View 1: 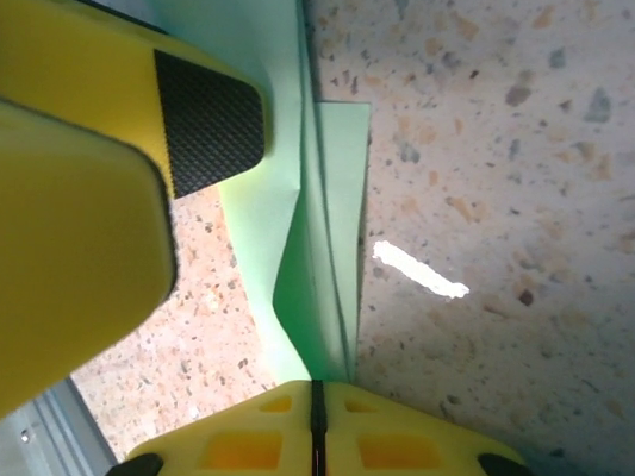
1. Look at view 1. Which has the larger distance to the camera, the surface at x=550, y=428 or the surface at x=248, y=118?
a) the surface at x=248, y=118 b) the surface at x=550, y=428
a) the surface at x=248, y=118
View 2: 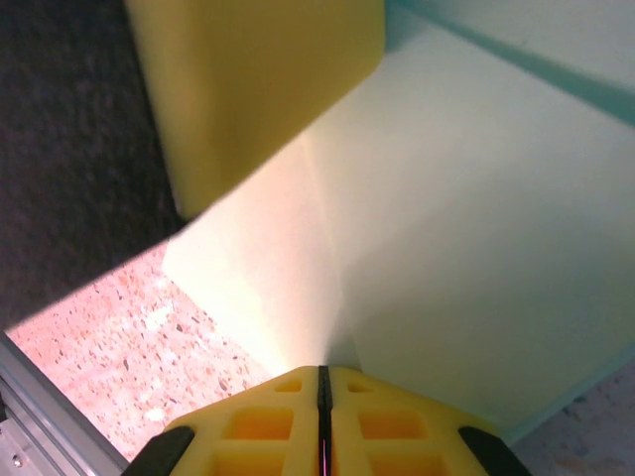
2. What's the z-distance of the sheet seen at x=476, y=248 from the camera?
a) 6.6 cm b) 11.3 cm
a) 6.6 cm
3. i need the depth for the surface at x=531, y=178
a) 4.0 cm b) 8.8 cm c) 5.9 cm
c) 5.9 cm
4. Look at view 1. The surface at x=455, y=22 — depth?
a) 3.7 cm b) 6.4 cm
b) 6.4 cm
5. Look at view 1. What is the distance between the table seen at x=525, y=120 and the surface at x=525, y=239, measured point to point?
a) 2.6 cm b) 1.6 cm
b) 1.6 cm
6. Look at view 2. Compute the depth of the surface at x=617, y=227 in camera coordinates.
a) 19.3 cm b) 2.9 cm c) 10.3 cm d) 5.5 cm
d) 5.5 cm
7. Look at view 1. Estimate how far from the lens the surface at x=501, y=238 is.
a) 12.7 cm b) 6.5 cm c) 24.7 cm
b) 6.5 cm
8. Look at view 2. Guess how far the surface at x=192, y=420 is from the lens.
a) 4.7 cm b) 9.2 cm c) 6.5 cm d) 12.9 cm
c) 6.5 cm
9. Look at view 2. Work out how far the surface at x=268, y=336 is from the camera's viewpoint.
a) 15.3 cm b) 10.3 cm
b) 10.3 cm
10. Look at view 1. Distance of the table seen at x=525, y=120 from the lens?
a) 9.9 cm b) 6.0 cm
b) 6.0 cm
